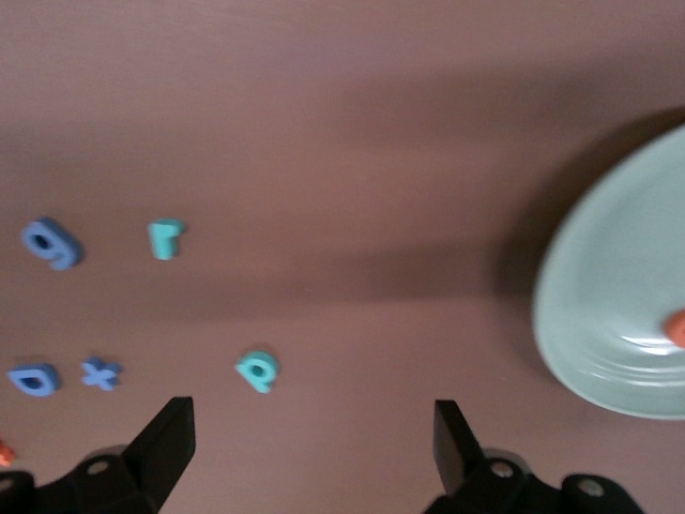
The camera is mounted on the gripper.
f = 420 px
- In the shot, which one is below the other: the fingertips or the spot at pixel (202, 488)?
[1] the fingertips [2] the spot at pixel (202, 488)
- 2
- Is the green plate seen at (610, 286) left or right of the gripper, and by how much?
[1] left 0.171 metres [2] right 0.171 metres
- 2
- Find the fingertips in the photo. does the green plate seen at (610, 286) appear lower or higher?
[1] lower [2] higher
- 2
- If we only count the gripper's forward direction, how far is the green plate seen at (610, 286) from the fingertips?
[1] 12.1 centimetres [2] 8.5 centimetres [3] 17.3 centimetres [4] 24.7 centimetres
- 2
